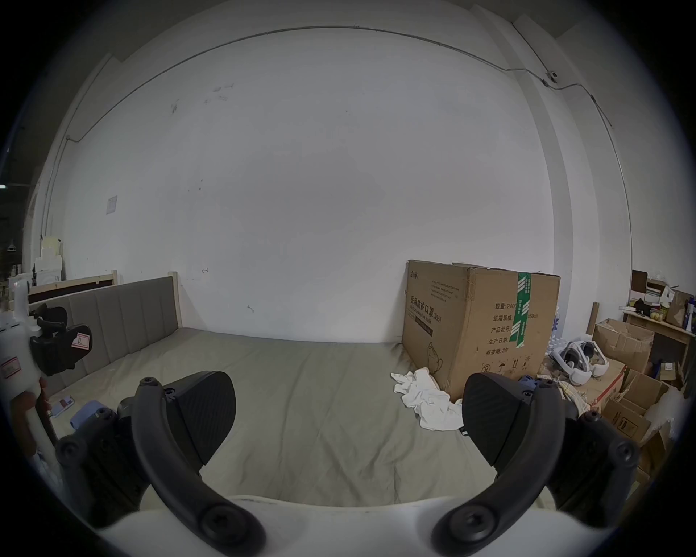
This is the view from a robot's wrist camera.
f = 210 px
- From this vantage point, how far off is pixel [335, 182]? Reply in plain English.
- Maybe 43.3 in.
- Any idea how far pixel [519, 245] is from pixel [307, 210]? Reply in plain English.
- Looks like 60.3 in.
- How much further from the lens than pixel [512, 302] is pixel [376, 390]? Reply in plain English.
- It's 6.0 in farther away.
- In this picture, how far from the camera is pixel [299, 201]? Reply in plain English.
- The depth is 43.5 in.
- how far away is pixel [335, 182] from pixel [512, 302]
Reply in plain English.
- Best guess: 41.3 in.
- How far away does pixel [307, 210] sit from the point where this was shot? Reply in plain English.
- I'd estimate 43.8 in.
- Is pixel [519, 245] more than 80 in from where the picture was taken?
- No.
